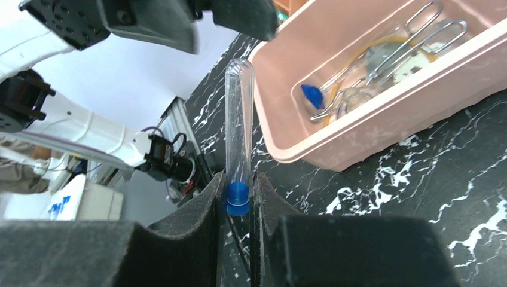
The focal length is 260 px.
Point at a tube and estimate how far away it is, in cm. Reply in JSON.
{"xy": [240, 68], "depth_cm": 10.4}
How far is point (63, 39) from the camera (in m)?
0.265
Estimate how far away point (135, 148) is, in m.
0.513
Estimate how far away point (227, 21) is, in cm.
17.3
